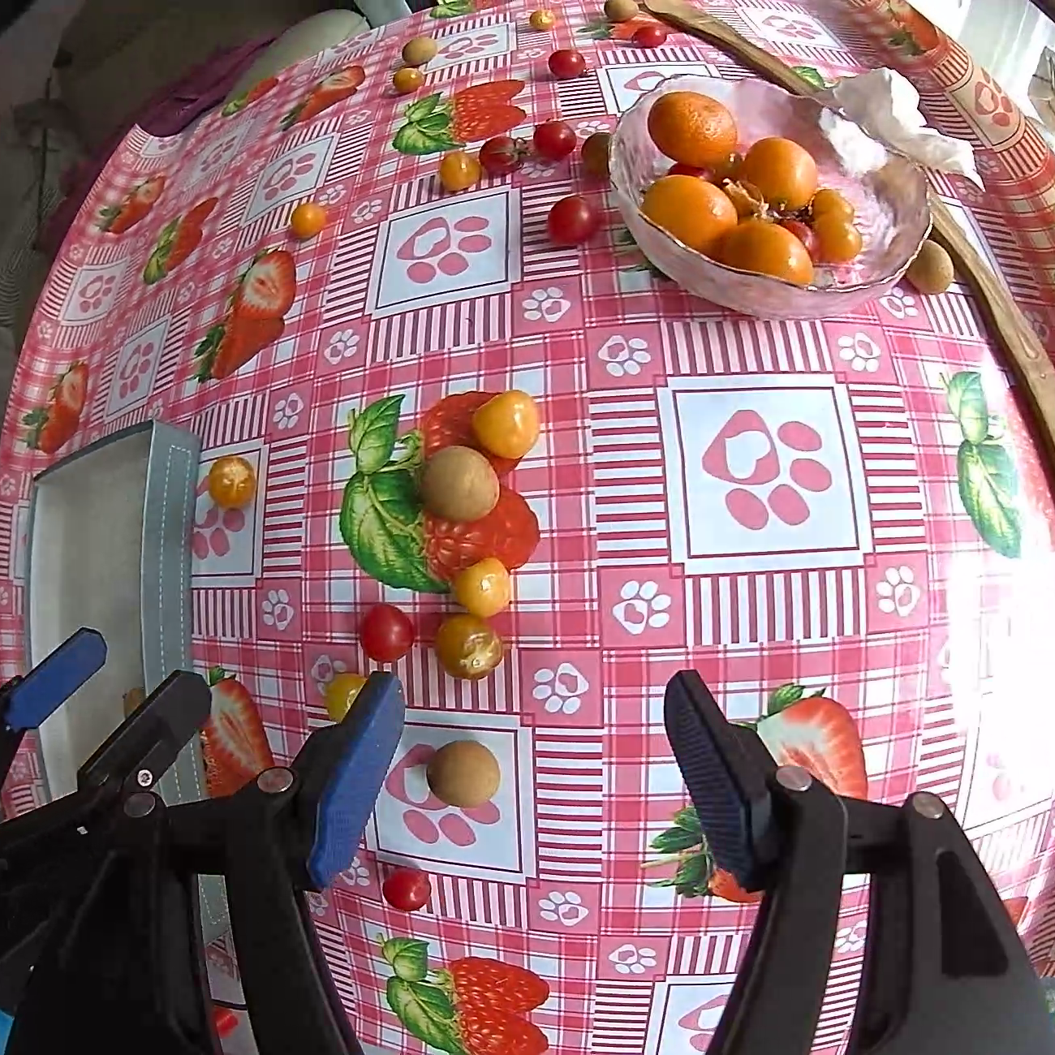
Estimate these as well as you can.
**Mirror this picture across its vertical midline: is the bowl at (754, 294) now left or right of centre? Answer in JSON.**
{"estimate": "left"}

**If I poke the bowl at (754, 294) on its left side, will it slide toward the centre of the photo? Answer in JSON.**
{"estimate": "no"}

